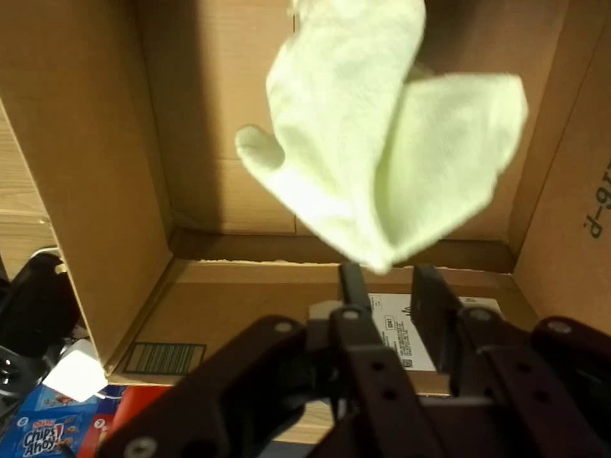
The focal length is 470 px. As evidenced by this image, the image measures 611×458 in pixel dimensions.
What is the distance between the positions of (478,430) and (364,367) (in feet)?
0.08

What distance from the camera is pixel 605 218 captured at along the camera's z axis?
406mm

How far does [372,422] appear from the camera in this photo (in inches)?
3.15

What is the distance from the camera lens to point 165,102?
55.6cm

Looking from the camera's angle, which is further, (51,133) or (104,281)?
(104,281)

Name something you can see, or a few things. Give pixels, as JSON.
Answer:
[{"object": "cloth", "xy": [340, 128]}]

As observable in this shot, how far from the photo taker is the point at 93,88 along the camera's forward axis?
40.4 cm

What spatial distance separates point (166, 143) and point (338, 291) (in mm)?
281

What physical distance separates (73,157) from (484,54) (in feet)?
1.41

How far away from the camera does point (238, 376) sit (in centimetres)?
9.9

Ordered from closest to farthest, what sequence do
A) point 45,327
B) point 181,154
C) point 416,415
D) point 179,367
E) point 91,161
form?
point 416,415, point 91,161, point 179,367, point 181,154, point 45,327

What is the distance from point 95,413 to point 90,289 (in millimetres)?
395

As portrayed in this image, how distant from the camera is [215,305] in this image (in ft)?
1.70

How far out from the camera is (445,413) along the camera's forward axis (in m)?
0.09

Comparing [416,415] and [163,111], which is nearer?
[416,415]

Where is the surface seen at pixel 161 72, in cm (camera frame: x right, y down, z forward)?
(-16.6, -18.0, 53.7)

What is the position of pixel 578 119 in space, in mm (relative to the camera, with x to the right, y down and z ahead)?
(261, -105, 447)

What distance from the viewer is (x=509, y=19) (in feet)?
1.62
